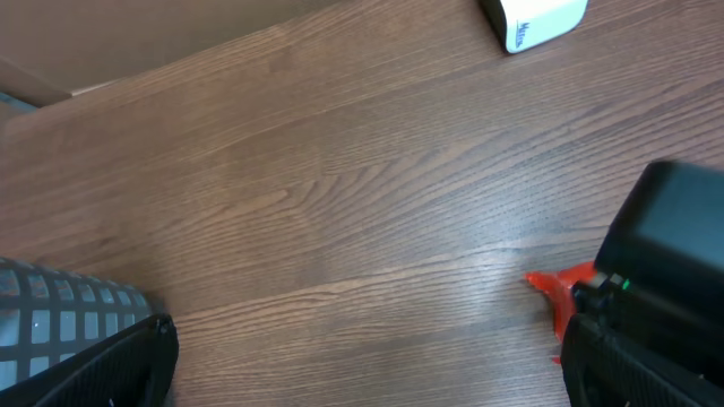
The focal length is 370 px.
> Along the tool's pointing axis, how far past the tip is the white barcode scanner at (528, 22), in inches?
approx. 14.4 inches
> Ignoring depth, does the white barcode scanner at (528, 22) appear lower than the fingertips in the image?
no
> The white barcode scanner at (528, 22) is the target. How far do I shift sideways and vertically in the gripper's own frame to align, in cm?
17.6 centimeters to the right; 7.6 centimeters up
